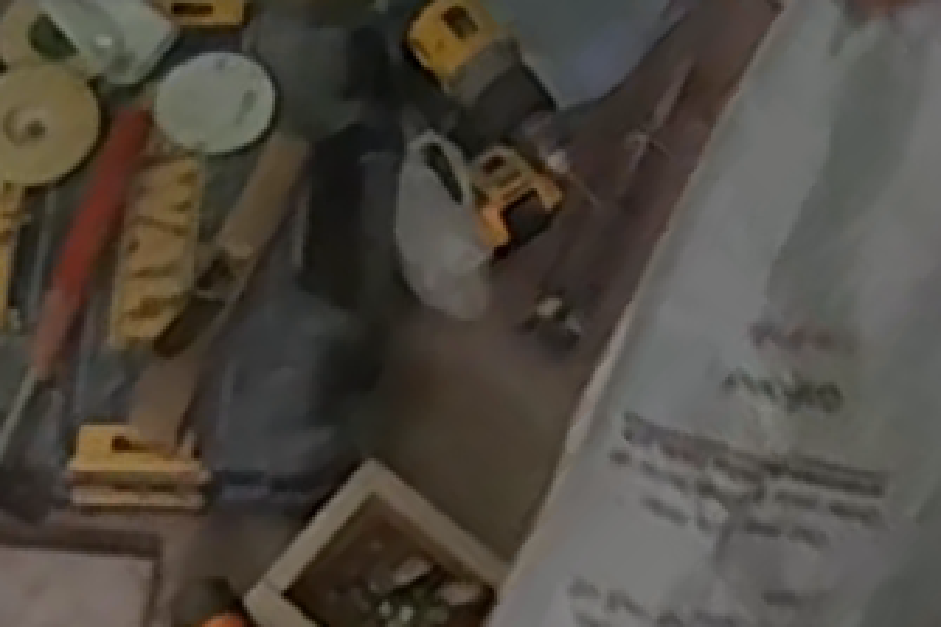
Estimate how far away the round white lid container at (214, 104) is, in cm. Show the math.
Endpoints: (152, 103), (277, 103)
Physical size: about 10.0 cm
Size in pixels = 277 - 152 = 125 px
Focal length: about 1890 px
Distance = focal length * physical size / size in pixels = 1890 * 10.0 / 125 = 151.2 cm
